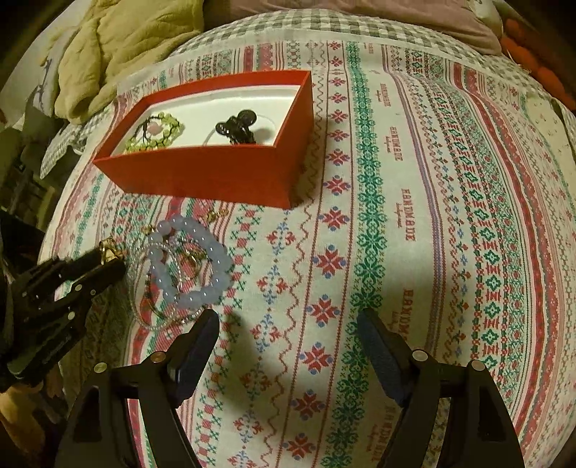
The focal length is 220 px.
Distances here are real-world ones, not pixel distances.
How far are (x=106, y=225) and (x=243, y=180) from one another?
16.5 centimetres

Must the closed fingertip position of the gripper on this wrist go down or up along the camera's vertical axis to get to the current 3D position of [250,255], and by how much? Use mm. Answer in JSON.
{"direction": "up", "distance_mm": 35}

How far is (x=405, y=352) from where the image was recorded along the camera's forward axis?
7.3 centimetres

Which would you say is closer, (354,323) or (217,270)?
(354,323)

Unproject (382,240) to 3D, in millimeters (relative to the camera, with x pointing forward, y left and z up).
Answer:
(124, -56, 8)

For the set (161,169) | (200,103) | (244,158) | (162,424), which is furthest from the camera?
(200,103)

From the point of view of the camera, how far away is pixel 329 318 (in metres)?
0.118

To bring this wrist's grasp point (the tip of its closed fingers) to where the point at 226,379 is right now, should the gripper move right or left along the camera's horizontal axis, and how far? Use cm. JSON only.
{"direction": "left", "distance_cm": 3.8}

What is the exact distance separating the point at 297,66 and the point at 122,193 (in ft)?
0.876

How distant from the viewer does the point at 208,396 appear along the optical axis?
0.108 meters

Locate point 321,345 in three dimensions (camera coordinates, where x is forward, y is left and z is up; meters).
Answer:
(0.114, -0.018, -0.051)

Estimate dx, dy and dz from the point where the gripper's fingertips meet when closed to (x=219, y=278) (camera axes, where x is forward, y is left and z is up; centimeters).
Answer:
(0.6, 4.5, 2.1)

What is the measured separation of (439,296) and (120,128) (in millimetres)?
291

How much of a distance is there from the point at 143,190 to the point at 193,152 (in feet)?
0.316

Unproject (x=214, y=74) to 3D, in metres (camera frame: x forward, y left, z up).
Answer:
(0.238, 0.112, 0.268)

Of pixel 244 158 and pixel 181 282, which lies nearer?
pixel 244 158

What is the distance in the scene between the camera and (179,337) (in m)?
0.083

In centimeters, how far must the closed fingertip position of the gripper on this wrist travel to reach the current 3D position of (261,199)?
7.4

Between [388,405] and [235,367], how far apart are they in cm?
9.2

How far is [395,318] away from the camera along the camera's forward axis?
111mm

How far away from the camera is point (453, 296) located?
104 millimetres

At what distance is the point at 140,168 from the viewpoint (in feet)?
0.418

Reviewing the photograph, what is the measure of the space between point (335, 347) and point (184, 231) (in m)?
0.129

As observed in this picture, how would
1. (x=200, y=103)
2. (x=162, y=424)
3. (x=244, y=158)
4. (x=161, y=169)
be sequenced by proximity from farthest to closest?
(x=200, y=103) > (x=161, y=169) > (x=244, y=158) > (x=162, y=424)

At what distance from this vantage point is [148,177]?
5.45 inches

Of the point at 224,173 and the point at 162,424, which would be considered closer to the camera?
the point at 162,424

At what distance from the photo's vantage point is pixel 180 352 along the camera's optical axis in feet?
0.241
